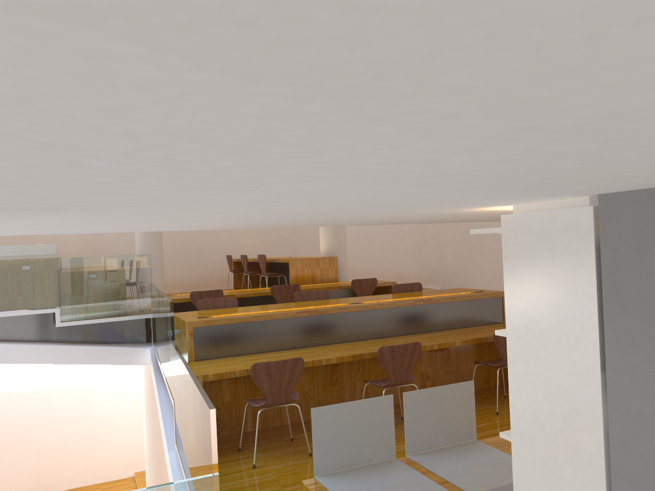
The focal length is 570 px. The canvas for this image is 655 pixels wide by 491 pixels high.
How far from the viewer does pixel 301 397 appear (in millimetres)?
4727

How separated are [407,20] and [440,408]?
301 cm

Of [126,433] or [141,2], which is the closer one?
[141,2]

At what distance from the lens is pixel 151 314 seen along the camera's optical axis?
7.30 metres

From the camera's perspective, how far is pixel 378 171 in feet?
2.60

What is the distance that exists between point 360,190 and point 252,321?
145 inches

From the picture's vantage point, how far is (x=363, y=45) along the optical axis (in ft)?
0.96

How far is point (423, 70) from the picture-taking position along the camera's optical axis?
1.10 ft

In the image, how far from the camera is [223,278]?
37.5ft

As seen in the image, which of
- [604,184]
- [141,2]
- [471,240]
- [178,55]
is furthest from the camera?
[471,240]

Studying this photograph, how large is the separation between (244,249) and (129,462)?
15.0ft

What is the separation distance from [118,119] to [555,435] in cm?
157

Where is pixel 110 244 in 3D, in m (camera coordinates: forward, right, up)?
(10.55, -4.04, 0.02)

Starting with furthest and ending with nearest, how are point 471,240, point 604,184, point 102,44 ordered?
1. point 471,240
2. point 604,184
3. point 102,44

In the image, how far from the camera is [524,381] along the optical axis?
171 centimetres

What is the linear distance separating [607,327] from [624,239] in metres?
0.23

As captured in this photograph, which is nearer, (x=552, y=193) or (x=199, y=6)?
(x=199, y=6)

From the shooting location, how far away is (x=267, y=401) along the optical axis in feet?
12.6

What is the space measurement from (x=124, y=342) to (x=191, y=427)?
456 centimetres

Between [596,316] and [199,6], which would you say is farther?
[596,316]

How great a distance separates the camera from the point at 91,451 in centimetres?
1034

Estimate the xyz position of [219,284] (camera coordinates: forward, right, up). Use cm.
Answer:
(1139, -216, -78)

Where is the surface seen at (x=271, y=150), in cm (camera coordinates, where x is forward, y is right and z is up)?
(59, -6, 10)
